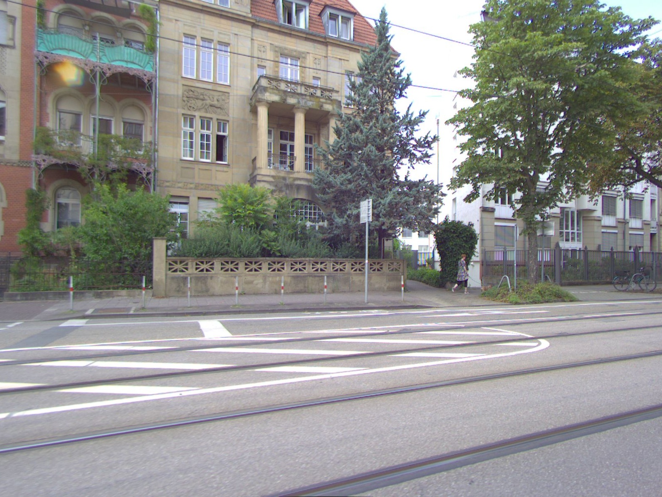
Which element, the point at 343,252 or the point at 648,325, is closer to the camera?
the point at 648,325

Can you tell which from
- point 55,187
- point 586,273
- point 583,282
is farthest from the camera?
point 586,273

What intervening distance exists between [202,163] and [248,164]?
2.39 metres

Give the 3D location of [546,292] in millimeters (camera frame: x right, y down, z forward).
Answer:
(8820, 1710, 16687)

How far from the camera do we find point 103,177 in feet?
56.3

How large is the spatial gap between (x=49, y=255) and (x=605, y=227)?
129 feet

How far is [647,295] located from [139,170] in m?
22.3

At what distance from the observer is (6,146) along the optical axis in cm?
1735

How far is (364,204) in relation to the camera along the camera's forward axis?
1435cm

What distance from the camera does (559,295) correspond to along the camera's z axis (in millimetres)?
16695

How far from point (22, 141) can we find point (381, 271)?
16550 mm

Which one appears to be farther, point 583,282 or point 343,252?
point 583,282

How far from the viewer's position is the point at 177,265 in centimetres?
1486

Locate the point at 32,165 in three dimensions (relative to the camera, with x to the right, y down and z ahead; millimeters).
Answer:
(-11926, -3188, 16230)

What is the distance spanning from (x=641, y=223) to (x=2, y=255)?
46.1m

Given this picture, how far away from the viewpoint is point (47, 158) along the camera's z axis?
16.4 m

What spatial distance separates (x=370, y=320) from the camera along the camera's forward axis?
9.62 metres

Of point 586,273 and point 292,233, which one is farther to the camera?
point 586,273

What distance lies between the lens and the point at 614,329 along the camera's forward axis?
819 centimetres

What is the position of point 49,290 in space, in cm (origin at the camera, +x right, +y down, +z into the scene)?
(-908, 131, 1308)

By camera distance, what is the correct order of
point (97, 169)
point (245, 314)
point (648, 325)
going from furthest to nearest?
point (97, 169) → point (245, 314) → point (648, 325)

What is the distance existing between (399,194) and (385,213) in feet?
3.60

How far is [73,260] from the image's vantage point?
615 inches
